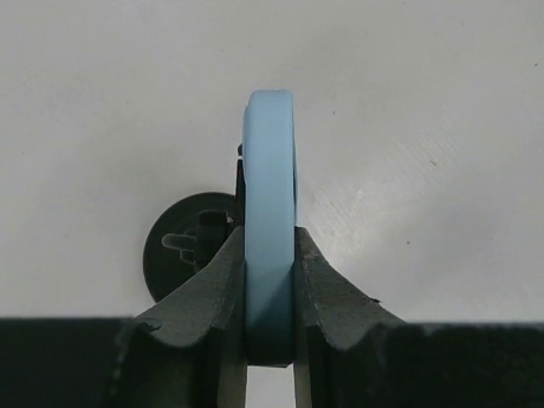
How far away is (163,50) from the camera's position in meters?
0.41

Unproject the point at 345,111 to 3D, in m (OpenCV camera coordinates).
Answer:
(0.066, -0.083, 0.414)

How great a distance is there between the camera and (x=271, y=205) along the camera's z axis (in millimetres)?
133

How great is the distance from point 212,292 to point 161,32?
1.244 feet

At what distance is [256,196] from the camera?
0.14 metres

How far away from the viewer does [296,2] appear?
428 mm

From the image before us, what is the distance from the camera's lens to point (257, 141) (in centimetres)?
14.0

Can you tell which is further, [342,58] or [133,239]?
[342,58]

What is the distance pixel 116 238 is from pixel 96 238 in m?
0.02

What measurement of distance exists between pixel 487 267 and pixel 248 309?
338 millimetres

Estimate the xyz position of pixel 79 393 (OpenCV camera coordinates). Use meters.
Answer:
(-0.013, 0.013, 0.032)

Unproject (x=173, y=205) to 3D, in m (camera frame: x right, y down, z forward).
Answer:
(-0.082, 0.001, 0.385)

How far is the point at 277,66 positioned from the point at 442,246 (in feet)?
0.71

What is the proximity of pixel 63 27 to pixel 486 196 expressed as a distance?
409 mm

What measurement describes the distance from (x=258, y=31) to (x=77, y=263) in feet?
0.84

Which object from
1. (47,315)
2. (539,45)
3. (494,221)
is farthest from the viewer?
(539,45)

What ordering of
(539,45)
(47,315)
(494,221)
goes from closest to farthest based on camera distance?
(47,315) < (494,221) < (539,45)

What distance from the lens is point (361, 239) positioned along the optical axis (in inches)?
15.59

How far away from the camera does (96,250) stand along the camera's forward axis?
1.261 ft

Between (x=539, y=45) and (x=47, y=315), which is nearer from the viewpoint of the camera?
(x=47, y=315)

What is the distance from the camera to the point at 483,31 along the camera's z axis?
43.3 centimetres

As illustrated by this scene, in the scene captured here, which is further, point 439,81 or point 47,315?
point 439,81

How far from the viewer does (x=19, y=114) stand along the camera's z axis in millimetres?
399
